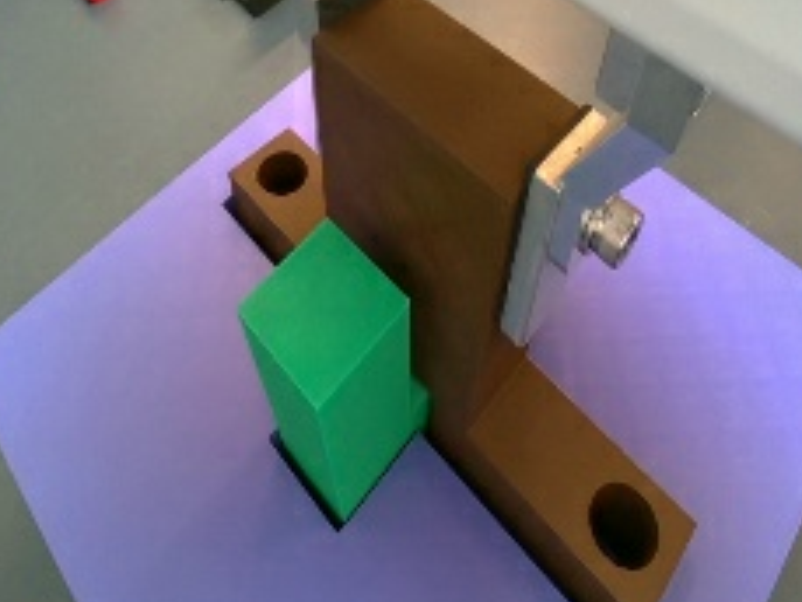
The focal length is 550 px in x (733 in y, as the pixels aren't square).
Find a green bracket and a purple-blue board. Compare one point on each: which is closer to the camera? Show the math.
Green bracket: at (323, 362), depth ≈ 12.3 cm
Purple-blue board: at (134, 484), depth ≈ 17.0 cm
Depths: 12.3 < 17.0
Closer: green bracket
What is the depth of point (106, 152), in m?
0.313
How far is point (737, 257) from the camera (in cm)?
20.1
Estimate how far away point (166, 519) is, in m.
0.165
